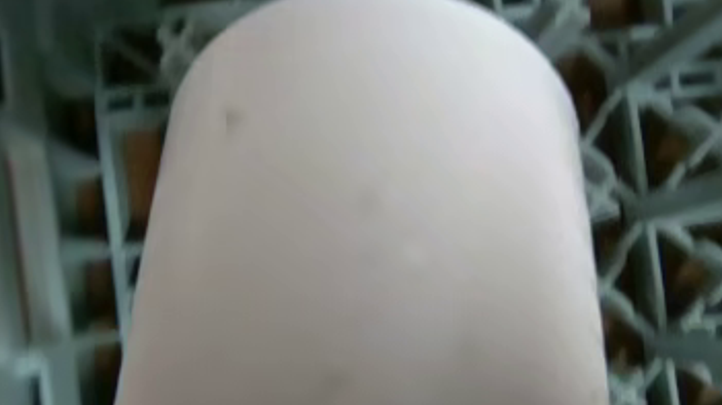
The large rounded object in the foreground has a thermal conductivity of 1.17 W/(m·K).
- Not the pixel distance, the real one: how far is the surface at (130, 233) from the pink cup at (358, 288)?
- approx. 19.7 cm
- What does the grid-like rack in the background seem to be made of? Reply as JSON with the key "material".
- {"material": "plastic"}
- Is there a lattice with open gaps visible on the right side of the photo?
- Yes, a lattice with open gaps is visible on the right side.
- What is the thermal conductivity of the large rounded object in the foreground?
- Its thermal conductivity is 1.17 W/(m·K).
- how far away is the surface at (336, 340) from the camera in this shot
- approx. 7.4 cm
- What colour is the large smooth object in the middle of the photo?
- It is a pale pinkish white.
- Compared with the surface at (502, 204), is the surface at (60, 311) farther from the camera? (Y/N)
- Y
